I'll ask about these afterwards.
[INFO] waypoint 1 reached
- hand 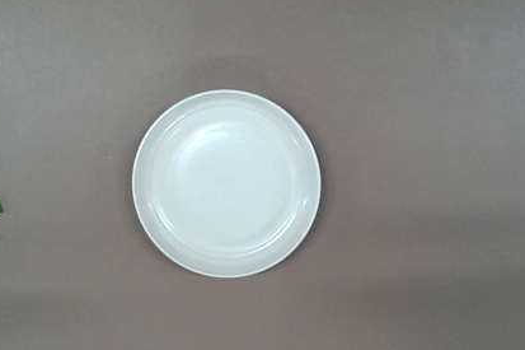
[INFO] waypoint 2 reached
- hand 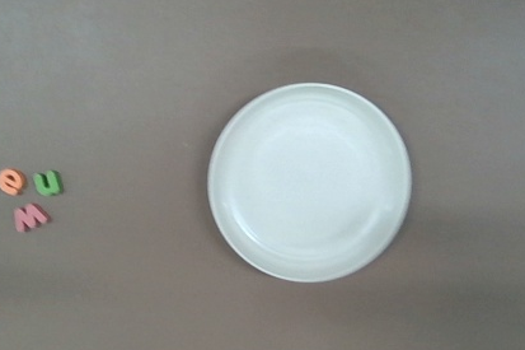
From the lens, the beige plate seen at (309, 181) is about 0.51m away.
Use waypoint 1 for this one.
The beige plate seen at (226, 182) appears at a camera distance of 0.54m.
